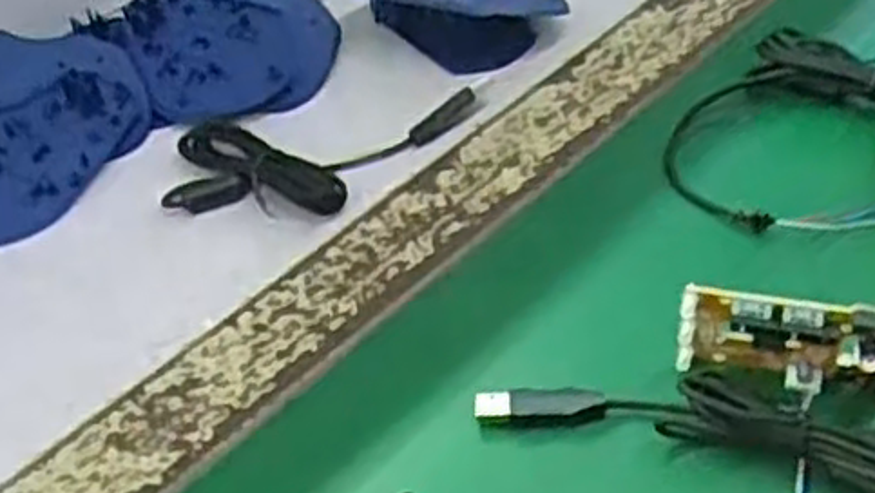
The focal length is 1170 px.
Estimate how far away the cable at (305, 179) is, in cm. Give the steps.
Edge pixels: (177, 152), (473, 110)
Real size ≈ 13.8 cm
Size in pixels = √((473 - 177)² + (152 - 110)²) = 299 px
Distance from the camera = focal length × real size / size in pixels = 1170 × 13.8 / 299 = 54.0 cm
